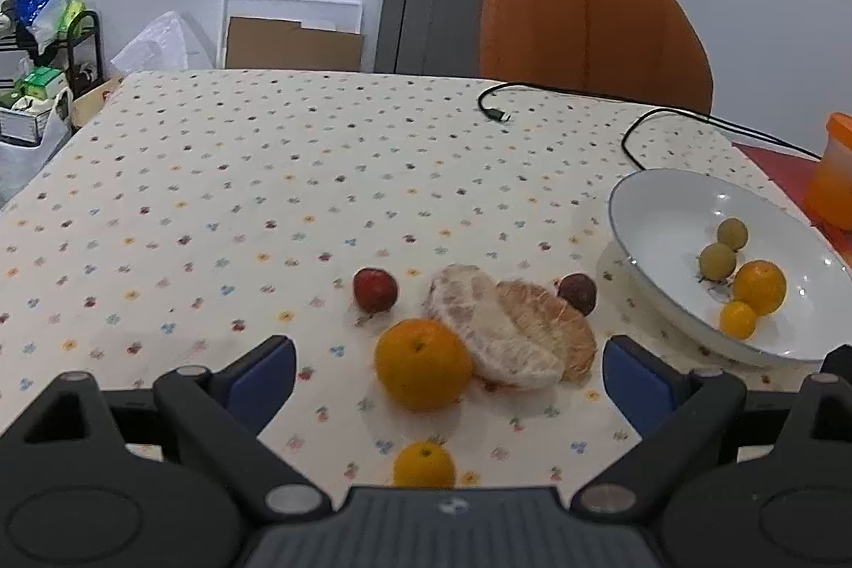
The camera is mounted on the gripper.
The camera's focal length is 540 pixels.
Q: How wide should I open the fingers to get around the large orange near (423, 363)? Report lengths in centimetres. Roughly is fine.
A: Just about 4 centimetres.
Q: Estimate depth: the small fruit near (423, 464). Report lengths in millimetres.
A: It's about 188 millimetres away.
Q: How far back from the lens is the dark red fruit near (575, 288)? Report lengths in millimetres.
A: About 292 millimetres from the camera.
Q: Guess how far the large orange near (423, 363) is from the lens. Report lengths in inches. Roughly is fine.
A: The camera is 9 inches from the large orange near (423, 363).
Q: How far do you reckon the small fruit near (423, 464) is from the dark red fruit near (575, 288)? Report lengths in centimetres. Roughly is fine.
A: Straight line: 14 centimetres.
